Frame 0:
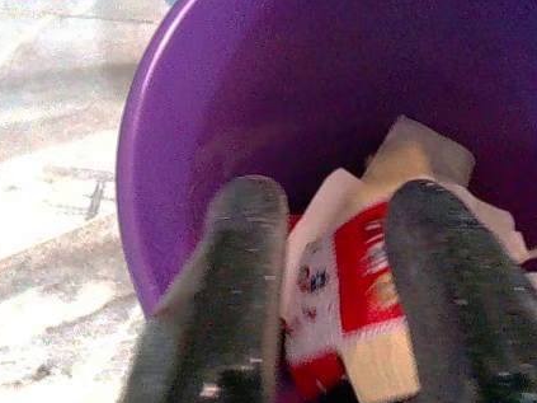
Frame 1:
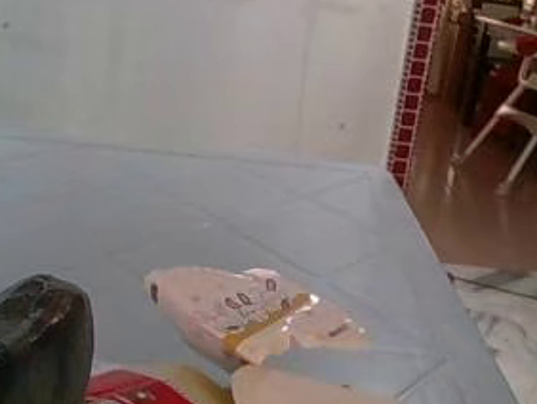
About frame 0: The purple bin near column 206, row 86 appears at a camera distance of 9 inches.
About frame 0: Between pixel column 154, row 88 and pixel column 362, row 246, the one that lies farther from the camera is pixel column 362, row 246.
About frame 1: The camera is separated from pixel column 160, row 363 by 15 inches.
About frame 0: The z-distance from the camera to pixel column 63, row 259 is 32 inches.
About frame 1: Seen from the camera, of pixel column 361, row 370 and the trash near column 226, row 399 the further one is pixel column 361, row 370.
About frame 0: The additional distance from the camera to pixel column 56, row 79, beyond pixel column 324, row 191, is 23 inches.
